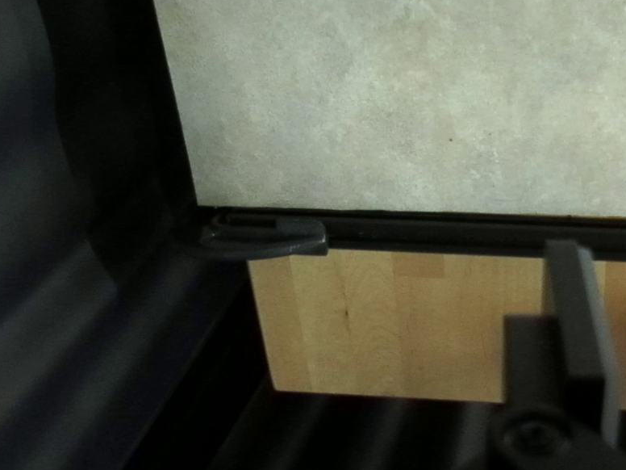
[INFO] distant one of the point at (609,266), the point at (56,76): The point at (56,76)
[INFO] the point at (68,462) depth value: 0.812 m
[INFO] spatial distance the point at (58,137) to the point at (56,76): 0.047 m
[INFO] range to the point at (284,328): 0.633 m
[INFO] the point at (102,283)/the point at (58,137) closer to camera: The point at (58,137)
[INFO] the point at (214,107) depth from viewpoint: 0.554 m
